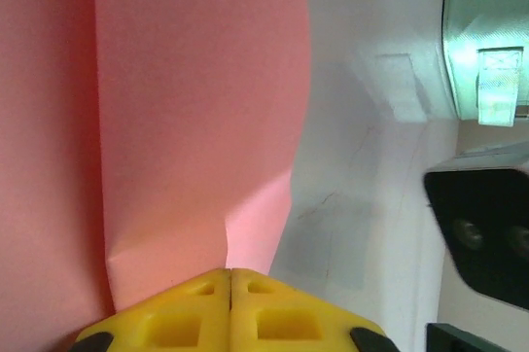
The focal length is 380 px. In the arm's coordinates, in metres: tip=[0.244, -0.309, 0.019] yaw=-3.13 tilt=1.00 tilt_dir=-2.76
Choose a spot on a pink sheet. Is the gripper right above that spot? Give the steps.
Pink sheet: at (200, 26)
Where the gripper would land: (208, 281)
Error right in the image ≈ -0.005 m
Error up in the image ≈ 0.062 m
Image right, in the arm's axes = (cos(yaw), sin(yaw)) = (cos(-3.13), sin(-3.13)) = (-1.000, -0.012)
Image up, in the arm's axes = (-sin(yaw), cos(yaw)) = (0.012, -1.000)
Move = error right × image right + error up × image up = -0.005 × (-1.000, -0.012) + 0.062 × (0.012, -1.000) = (0.006, -0.062) m
New position = tip + move = (0.244, -0.309) + (0.006, -0.062) = (0.250, -0.371) m
Length of the move = √(0.006² + (-0.062)²) = 0.062 m
Lined up (within 0.02 m)? 0.062 ≥ 0.02, so no
